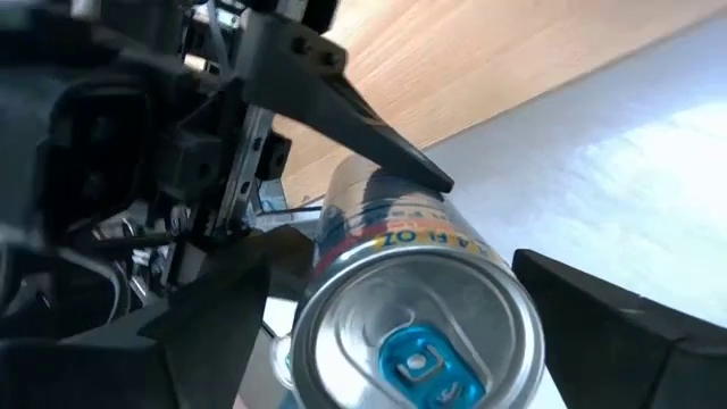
The camera is separated from the surface at column 510, row 198 by 0.352 metres.
In this image, the depth of the surface at column 602, row 374 is roughly 0.076 metres.
The photo places the surface at column 357, row 108 at a depth of 0.127 metres.
Relative to the camera, the surface at column 686, row 290 sits at a depth of 0.276 metres.
The estimated depth of the surface at column 523, row 164 from the camera is 0.343 metres.
The z-distance from the camera to the surface at column 395, row 353 is 0.085 metres.
